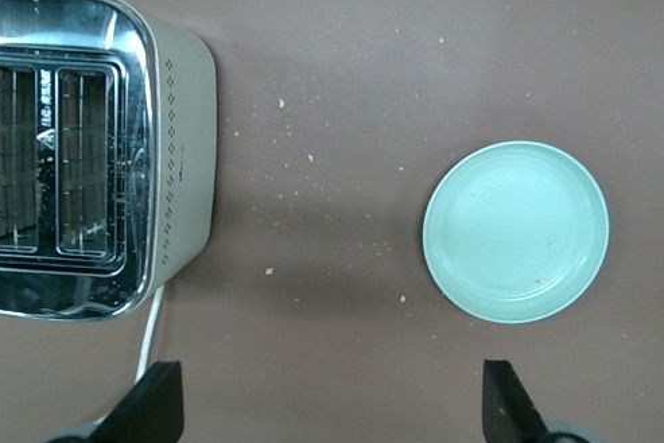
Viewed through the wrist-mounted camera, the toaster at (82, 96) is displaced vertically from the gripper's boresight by 10 cm up.
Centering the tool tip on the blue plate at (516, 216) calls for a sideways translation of 17 cm to the right.
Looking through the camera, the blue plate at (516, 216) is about 57 cm away.
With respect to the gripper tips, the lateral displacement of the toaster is 21 cm to the left.
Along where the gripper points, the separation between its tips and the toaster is 24 cm.
